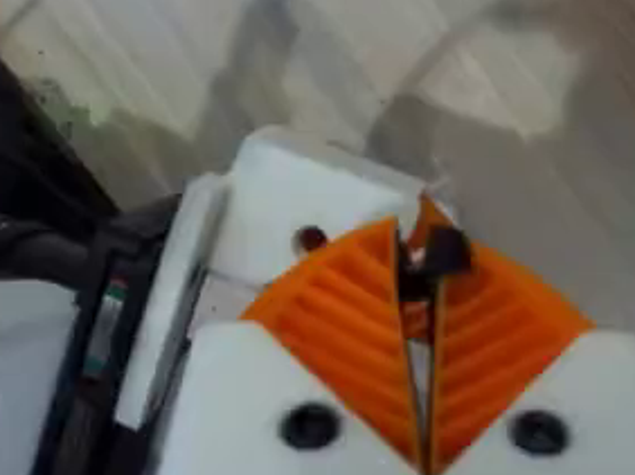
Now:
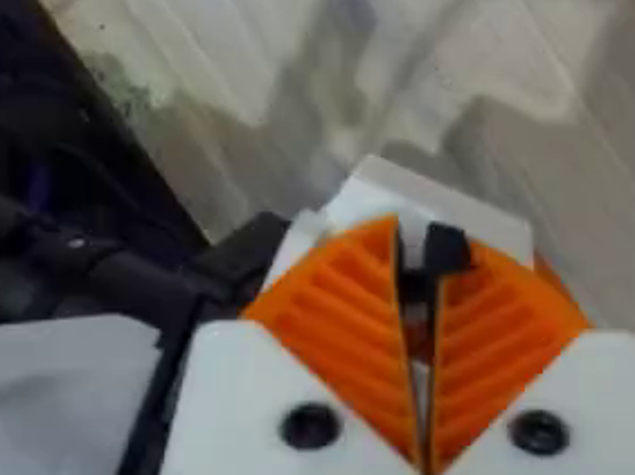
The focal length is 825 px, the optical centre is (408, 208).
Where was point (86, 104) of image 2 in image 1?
[29, 127]
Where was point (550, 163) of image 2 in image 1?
[471, 152]
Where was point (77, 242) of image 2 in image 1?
[3, 224]
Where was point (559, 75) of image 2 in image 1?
[472, 68]
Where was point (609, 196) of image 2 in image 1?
[528, 180]
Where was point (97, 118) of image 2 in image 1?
[40, 139]
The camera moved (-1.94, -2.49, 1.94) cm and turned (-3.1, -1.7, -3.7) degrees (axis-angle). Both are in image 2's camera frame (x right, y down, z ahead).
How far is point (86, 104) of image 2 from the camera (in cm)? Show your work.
Match in image 1: (29, 127)
Lens distortion: small
With the camera's turn undone = (29, 127) rotated by (3.1, 1.7, 3.7) degrees = (63, 60)
Parallax in y = 60 - 104 = -44 px
Pixels from centre = 60 - 208 = -148 px
Depth = (focal length * move down - pixels from centre * move ahead) / parallax = (825 * (-2.49) - (-148) * 1.94) / (-44) = (-2054.25 - (-287.12)) / (-44) = -1767.13 / (-44) = 40.2 cm
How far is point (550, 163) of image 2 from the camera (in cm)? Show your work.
Match in image 1: (471, 152)
Lens distortion: small
With the camera's turn undone = (471, 152) rotated by (3.1, 1.7, 3.7) degrees = (501, 112)
Parallax in y = 112 - 163 = -51 px
Pixels from centre = 112 - 208 = -96 px
Depth = (focal length * move down - pixels from centre * move ahead) / parallax = (825 * (-2.49) - (-96) * 1.94) / (-51) = (-2054.25 - (-186.24)) / (-51) = -1868.01 / (-51) = 36.6 cm
